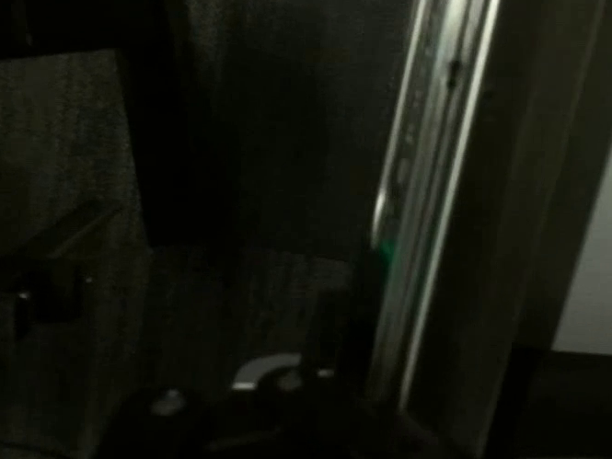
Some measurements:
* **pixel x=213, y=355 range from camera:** 1096 mm.
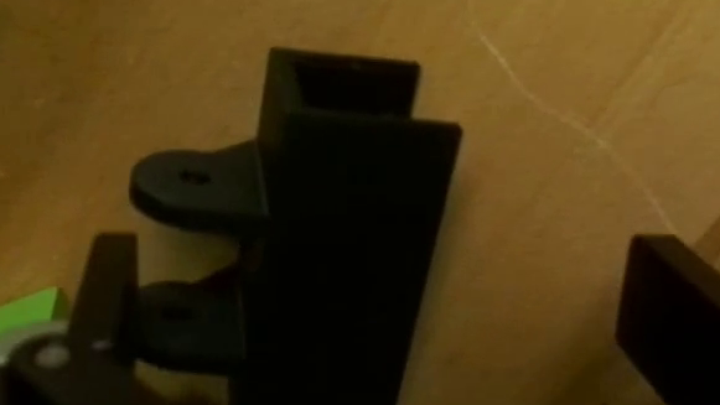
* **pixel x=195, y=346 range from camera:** 166 mm.
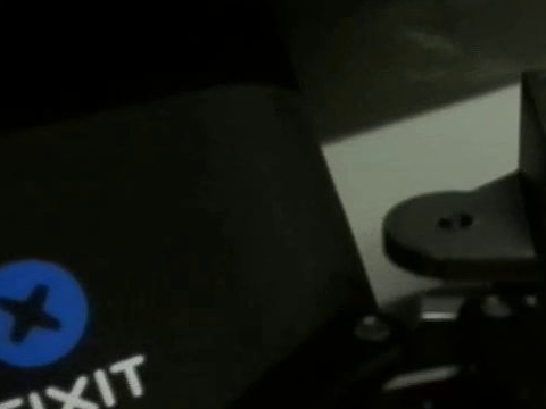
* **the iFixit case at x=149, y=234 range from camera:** 175 mm.
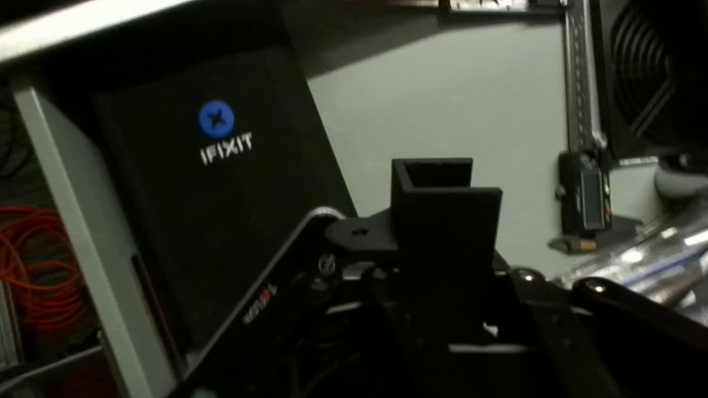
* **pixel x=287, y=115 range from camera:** 263 mm.
